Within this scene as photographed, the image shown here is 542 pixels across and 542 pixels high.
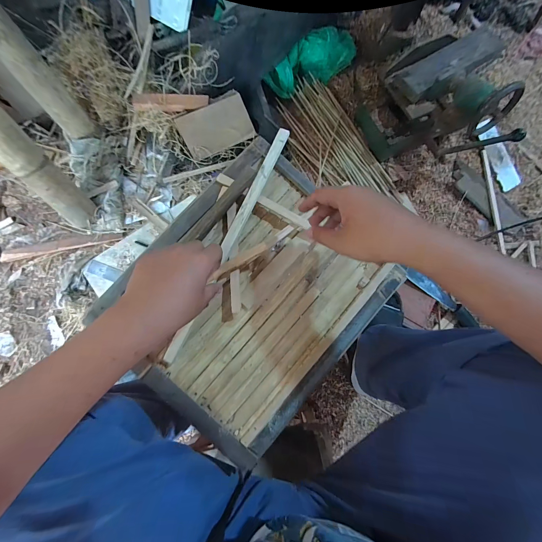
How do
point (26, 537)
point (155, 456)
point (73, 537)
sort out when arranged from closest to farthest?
point (26, 537)
point (73, 537)
point (155, 456)

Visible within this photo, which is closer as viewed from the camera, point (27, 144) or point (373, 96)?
point (27, 144)

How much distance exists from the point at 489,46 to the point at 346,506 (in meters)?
1.017

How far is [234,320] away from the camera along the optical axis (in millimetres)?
421

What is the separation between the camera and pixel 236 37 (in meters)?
0.710

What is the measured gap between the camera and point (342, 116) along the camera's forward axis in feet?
2.643

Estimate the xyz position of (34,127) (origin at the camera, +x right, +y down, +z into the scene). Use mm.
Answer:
(-762, -464, 868)

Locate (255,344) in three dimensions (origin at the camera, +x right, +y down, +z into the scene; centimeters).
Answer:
(-2.4, 11.4, 42.0)

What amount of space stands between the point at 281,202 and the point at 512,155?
0.890 m

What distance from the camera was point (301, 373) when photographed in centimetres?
41.0

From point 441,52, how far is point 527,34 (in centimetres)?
60.1

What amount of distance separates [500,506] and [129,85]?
1.120 metres

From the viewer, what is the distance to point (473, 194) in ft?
2.690

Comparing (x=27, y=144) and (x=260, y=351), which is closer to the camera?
(x=260, y=351)

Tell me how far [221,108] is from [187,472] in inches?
32.96

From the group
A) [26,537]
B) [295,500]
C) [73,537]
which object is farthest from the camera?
[295,500]

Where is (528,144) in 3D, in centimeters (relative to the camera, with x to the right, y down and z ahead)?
(83.0, -40.6, 86.5)

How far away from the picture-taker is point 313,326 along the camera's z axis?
428 millimetres

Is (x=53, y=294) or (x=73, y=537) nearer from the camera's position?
(x=73, y=537)

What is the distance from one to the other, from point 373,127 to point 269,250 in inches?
22.71

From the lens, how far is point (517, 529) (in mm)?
262

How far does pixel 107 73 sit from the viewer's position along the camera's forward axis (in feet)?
2.419

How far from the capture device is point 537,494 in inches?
9.94
